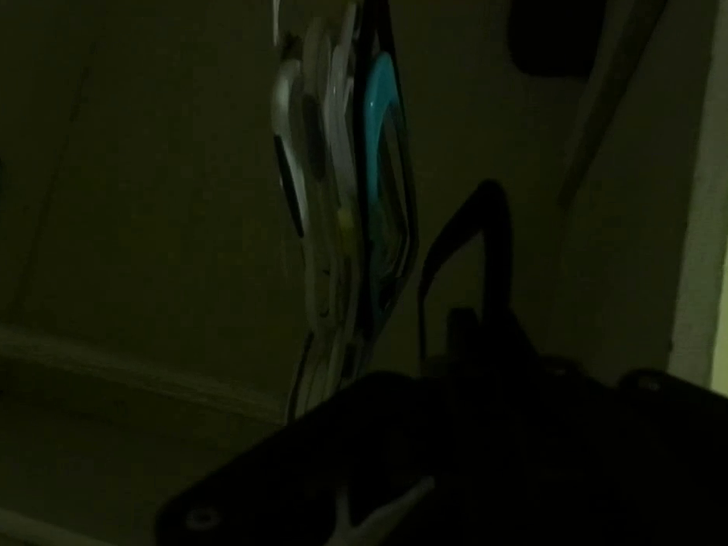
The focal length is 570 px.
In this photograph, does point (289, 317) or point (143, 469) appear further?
point (289, 317)

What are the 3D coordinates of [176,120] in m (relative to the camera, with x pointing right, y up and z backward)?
(-0.314, 0.256, -0.964)

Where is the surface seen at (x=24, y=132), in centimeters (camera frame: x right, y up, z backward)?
(-53.2, 22.0, -91.0)

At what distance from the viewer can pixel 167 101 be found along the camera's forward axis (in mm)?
972

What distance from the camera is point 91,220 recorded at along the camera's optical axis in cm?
96.6

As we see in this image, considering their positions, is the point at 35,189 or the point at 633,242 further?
the point at 35,189

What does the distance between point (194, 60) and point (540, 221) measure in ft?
2.082

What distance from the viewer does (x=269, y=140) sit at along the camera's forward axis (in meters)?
0.924

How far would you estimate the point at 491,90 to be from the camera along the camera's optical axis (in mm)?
853

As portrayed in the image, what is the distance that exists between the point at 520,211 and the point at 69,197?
2.444 feet

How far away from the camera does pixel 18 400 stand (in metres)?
0.910

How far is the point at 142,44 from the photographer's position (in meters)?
1.000

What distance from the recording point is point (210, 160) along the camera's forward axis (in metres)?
0.941

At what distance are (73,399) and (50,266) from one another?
22.4cm

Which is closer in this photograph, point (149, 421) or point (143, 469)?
point (143, 469)

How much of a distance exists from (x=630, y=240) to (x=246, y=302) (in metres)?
0.650

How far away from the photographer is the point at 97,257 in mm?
953
